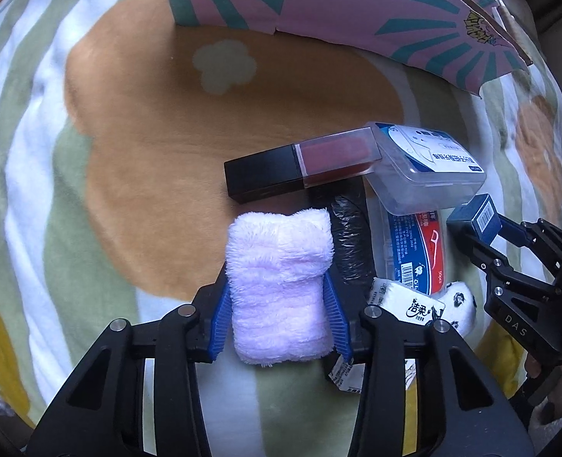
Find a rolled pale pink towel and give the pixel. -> (280, 279)
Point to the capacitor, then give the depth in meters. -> I don't see a capacitor.
